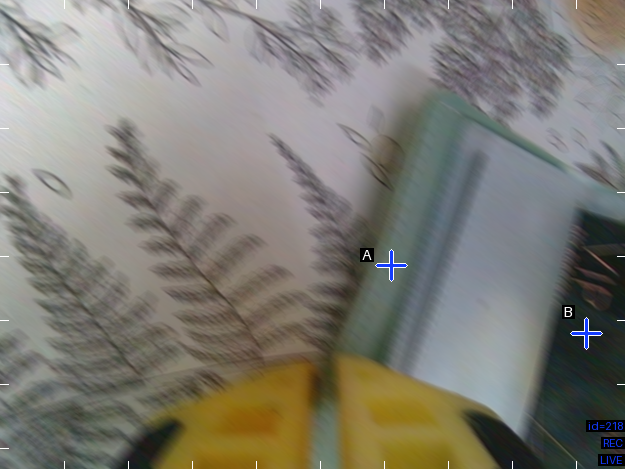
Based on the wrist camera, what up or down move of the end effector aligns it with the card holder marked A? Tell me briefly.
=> 2.6 cm up relative to the gripper axis.
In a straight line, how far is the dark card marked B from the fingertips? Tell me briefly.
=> 7.9 cm in a straight line.
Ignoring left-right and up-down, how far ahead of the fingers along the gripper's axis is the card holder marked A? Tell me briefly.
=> About 0.9 cm, forward only.
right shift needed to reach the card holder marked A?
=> yes
